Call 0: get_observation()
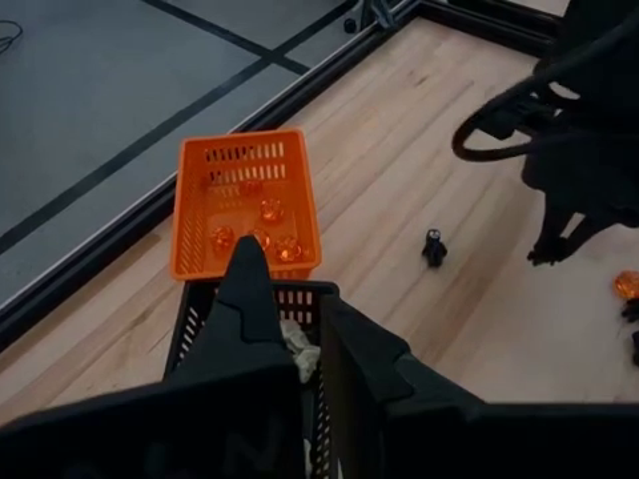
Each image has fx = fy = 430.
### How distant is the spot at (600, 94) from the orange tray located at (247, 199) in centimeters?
About 29.9 cm.

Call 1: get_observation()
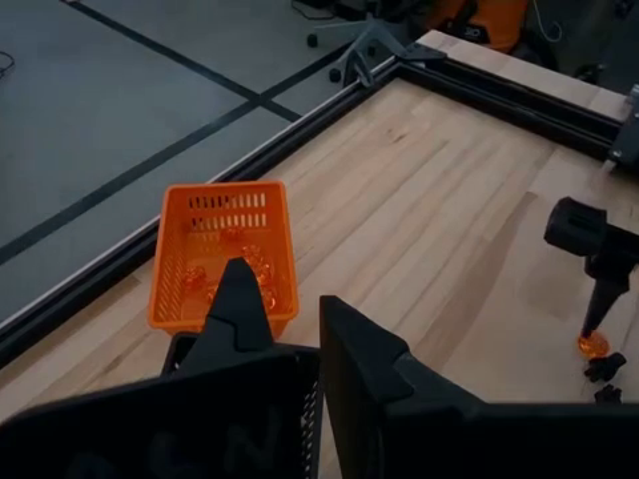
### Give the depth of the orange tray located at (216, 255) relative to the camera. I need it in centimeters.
It's roughly 42.6 cm from the lens.

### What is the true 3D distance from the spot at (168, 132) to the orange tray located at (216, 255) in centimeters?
I get 172.8 cm.

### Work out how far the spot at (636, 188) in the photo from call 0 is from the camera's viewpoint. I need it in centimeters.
Roughly 25.1 cm from the viewpoint.

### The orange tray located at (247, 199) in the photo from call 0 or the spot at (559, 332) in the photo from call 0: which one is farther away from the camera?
That's the orange tray located at (247, 199) in the photo from call 0.

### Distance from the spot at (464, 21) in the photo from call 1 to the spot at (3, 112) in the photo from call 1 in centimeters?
~235.6 cm

